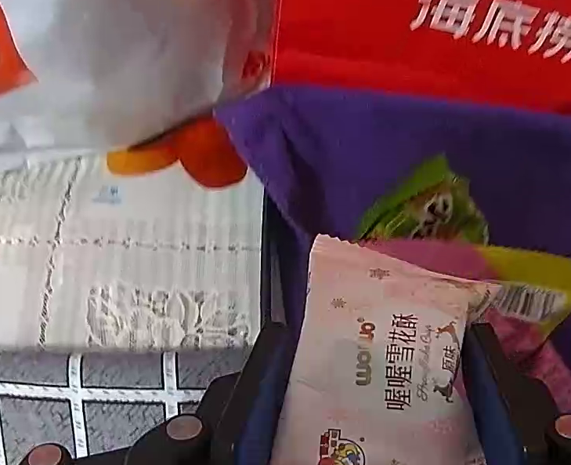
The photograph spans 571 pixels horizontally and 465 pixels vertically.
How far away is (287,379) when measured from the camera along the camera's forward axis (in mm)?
101

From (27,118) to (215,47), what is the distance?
0.103 m

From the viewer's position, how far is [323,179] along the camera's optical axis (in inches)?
9.65

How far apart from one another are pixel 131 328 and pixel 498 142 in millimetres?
221

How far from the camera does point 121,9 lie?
0.565 ft

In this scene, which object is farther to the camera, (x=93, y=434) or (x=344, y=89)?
(x=344, y=89)

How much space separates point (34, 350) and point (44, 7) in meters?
0.146

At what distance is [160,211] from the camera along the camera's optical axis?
243mm

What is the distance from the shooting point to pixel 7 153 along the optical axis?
0.230m

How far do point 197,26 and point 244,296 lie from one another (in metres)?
0.131

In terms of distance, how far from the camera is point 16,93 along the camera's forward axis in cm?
18.5

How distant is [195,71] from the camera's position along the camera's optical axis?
0.237m

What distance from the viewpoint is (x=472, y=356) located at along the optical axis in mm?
96

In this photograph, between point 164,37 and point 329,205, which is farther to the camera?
point 329,205

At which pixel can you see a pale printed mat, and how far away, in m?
[72, 249], 0.229 m

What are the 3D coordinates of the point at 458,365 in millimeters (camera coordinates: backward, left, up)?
(-95, -36, -29)

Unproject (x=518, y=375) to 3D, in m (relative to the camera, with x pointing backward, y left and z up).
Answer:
(-0.082, -0.044, -0.028)

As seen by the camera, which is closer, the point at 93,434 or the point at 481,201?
the point at 93,434
